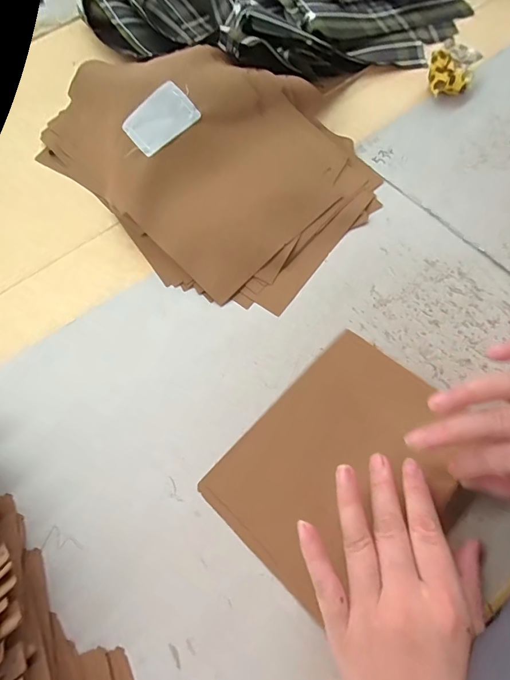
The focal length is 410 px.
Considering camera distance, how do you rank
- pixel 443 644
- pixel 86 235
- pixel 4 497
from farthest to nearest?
pixel 86 235 > pixel 4 497 > pixel 443 644

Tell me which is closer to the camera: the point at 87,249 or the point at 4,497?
the point at 4,497

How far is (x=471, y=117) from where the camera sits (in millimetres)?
462

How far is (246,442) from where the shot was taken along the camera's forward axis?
1.068 feet

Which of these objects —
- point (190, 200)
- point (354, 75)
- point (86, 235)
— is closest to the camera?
point (190, 200)

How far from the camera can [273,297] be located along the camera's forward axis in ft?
1.26

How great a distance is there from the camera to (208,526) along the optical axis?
0.30 m

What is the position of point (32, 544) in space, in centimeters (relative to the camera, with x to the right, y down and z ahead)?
(-16.4, 15.2, 30.3)

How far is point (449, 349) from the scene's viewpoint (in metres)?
0.35

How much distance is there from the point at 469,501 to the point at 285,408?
0.15 meters

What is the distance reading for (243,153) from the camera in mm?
398

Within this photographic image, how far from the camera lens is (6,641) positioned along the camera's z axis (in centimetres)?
24.7

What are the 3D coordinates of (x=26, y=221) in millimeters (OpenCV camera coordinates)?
(-242, -125, 434)

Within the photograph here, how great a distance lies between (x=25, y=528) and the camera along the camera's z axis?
0.31m

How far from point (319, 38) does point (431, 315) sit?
36.2cm

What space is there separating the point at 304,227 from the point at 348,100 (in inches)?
8.29

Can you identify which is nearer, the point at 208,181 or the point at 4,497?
the point at 4,497

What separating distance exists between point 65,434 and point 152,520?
102 mm

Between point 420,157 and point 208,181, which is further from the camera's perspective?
point 420,157

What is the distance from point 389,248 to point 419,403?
16.1 cm

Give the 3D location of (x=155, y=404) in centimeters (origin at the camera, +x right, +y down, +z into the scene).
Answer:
(-8.4, 5.4, 34.6)

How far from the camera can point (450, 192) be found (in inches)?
16.62

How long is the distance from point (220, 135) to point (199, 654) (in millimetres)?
421
